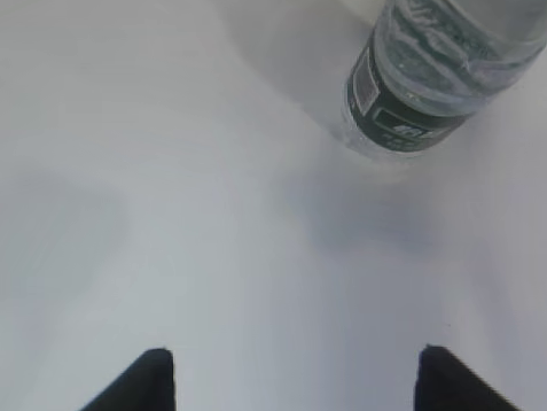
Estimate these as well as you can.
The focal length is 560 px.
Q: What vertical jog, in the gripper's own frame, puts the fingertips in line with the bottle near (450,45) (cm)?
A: up: 6.5 centimeters
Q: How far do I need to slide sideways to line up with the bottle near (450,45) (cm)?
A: right: 5.1 centimeters
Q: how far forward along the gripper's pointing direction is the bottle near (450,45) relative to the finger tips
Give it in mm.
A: around 97 millimeters
